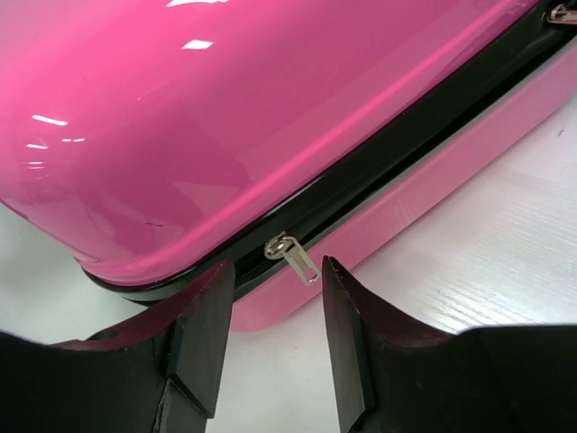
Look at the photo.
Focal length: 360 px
From the viewpoint of someone standing in front of the camera but facing away from the lens, on which side, right or left, does the zipper at 283,245 sit relative to the luggage at 183,135? right
Which way, right or left, should the view swing so the shot moves off the zipper at 283,245 and onto the luggage at 183,135? left
Ranked by vertical place in the image, with rank 1 nearest the top edge, which of the luggage at 183,135 or the zipper at 283,245 has the lower-numbered rank? the luggage
